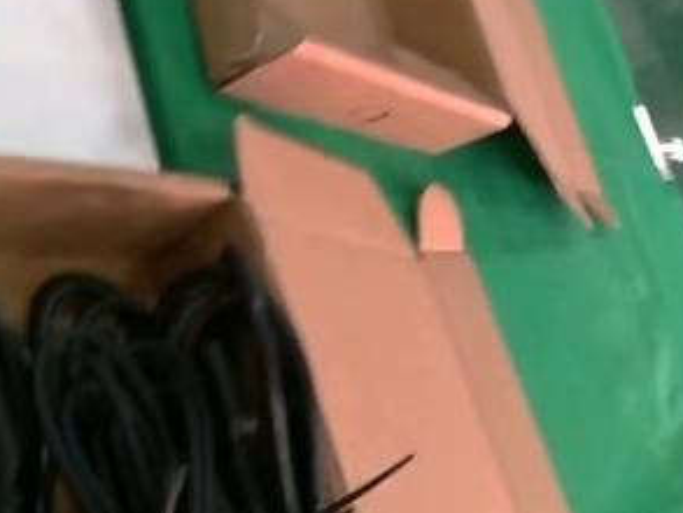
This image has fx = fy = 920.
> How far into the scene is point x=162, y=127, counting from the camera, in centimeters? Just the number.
37.6
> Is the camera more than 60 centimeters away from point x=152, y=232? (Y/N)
N
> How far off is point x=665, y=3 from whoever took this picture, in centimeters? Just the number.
336.3
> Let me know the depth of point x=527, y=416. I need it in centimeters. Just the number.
46.9
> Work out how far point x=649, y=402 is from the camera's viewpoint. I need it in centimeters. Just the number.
58.9
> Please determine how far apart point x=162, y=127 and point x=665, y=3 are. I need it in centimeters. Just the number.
335.7
